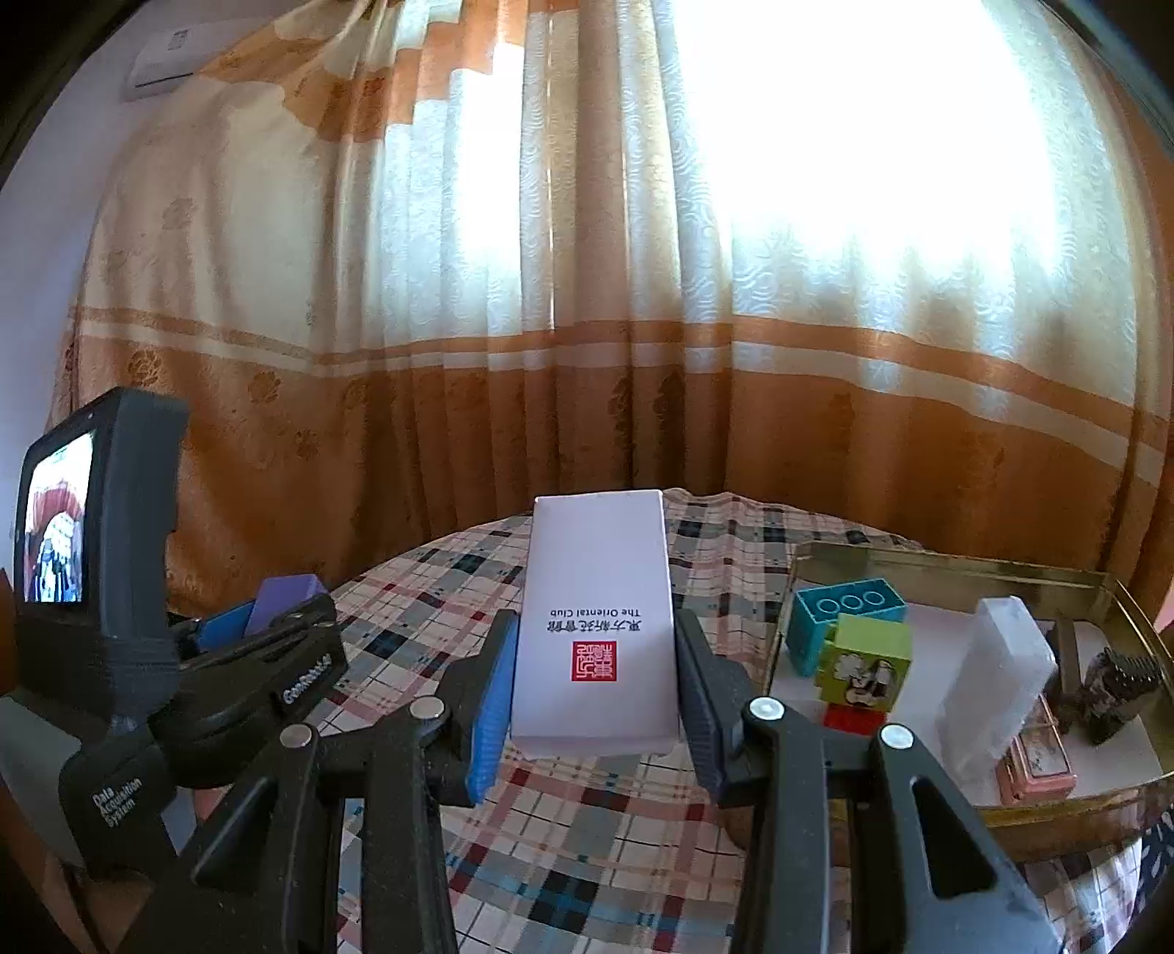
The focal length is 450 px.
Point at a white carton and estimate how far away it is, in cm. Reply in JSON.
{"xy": [596, 654], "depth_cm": 10.6}
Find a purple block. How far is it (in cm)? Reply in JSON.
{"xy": [279, 594], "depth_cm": 18.4}
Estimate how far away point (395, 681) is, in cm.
23.9
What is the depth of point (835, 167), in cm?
35.7
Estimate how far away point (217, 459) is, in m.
0.727
